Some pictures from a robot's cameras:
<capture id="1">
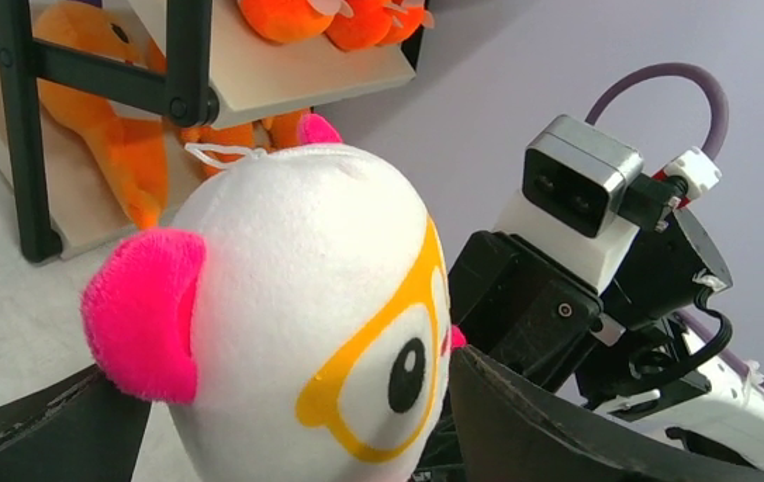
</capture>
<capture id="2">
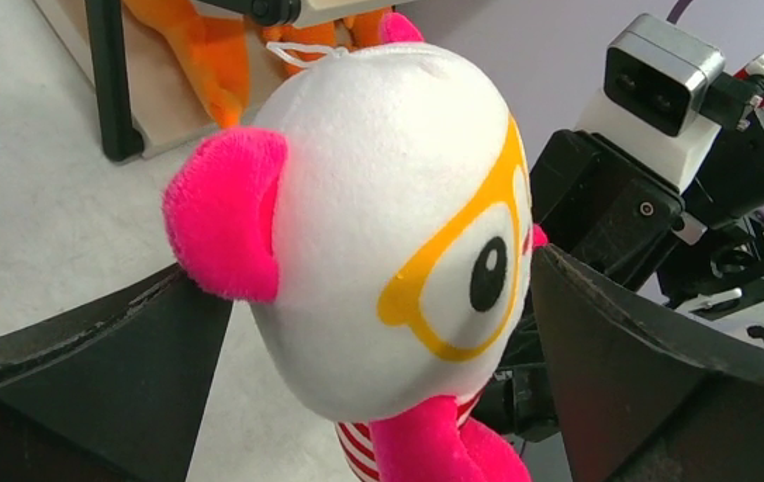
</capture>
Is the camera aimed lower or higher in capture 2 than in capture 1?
lower
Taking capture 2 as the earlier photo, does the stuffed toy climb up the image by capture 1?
no
